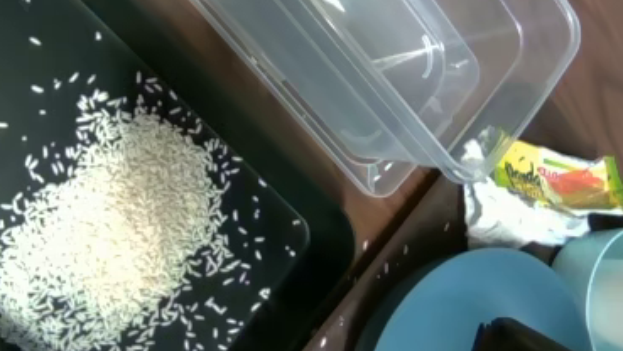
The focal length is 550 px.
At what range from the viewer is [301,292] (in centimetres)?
35.9

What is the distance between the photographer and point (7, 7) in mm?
274

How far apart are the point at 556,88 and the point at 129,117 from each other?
0.359 metres

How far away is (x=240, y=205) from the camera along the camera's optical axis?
34.3 cm

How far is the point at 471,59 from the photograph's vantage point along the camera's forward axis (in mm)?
407

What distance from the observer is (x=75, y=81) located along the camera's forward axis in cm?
29.2

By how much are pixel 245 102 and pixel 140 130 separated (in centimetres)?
7.0

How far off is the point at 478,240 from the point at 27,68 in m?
0.319

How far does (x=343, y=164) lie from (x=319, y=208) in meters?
0.035

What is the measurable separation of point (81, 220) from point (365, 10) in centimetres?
23.5

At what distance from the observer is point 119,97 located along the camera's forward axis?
304mm

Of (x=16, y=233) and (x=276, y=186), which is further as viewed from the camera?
(x=276, y=186)

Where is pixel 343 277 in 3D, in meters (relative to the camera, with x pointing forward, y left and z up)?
(0.366, -0.019, -0.066)

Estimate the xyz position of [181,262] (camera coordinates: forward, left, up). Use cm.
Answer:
(32.4, 7.9, -5.2)

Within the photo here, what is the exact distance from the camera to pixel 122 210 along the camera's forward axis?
306 mm

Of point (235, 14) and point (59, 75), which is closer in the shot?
point (59, 75)

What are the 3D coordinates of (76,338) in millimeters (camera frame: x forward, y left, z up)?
(295, 132, -92)

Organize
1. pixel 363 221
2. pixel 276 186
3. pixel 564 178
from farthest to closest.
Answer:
pixel 564 178 → pixel 363 221 → pixel 276 186

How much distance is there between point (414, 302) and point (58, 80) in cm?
28.2

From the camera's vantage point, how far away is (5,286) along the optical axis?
277mm

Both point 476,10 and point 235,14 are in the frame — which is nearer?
point 235,14

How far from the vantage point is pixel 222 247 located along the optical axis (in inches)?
13.28

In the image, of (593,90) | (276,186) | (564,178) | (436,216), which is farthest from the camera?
(593,90)
